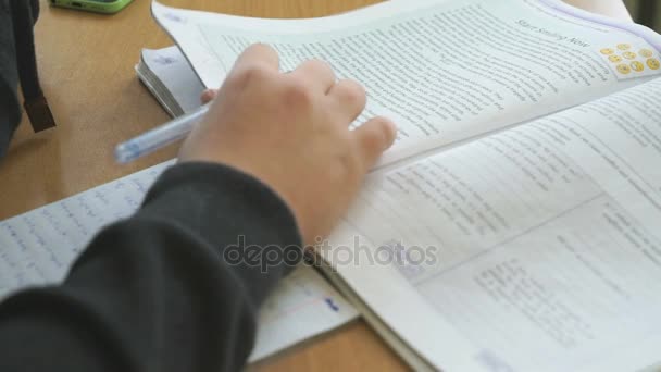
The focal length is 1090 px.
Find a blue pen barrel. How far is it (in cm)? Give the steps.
Location: (159, 136)
Endpoints: (115, 159), (208, 110)
Span in pixels = sqrt((208 - 115)^2 + (159 - 110)^2) = 105 px
Actual span: about 5.5 cm
Distance = focal length * actual span / span in pixels = 1090 * 5.5 / 105 = 57.1 cm
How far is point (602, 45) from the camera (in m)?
0.672
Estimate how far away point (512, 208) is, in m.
0.540
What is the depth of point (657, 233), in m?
0.538
